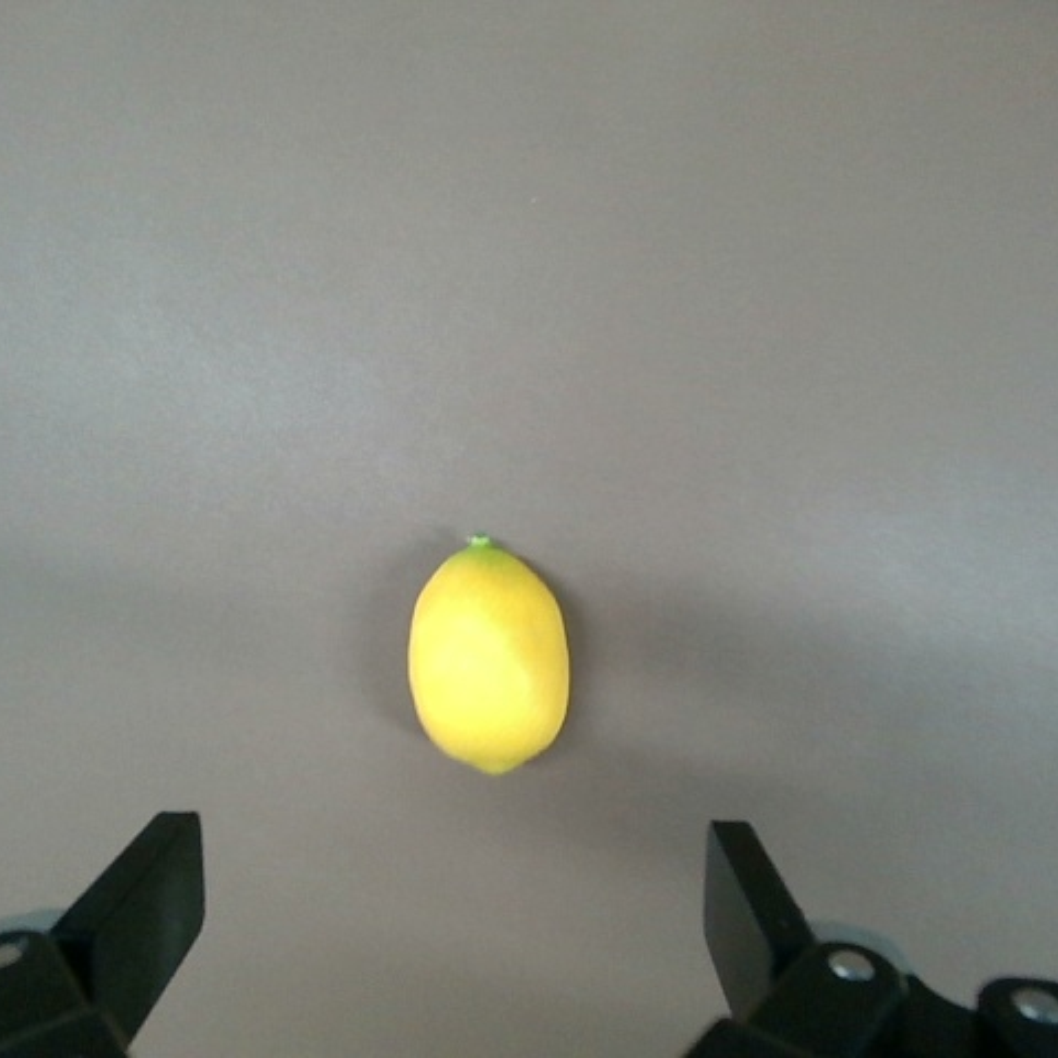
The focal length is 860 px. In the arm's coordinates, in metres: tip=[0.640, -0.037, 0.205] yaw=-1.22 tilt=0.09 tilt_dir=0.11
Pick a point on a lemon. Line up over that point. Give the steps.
Lemon: pixel (490, 662)
Going straight down, the gripper lands at: (473, 708)
Error right in the picture ≈ 0.006 m
Error up in the picture ≈ 0.017 m
Picture right, in the arm's axes = (cos(yaw), sin(yaw)) = (cos(-1.22), sin(-1.22)) = (0.344, -0.939)
Picture up, in the arm's axes = (-sin(yaw), cos(yaw)) = (0.939, 0.344)
Move = error right × picture right + error up × picture up = 0.006 × (0.344, -0.939) + 0.017 × (0.939, 0.344) = (0.018, 0.000) m
New position = tip + move = (0.640, -0.037) + (0.018, 0.000) = (0.658, -0.037) m
Distance to move = √(0.018² + 0.000²) = 0.018 m
Already lined up (within 0.02 m)? 0.018 < 0.02, so yes
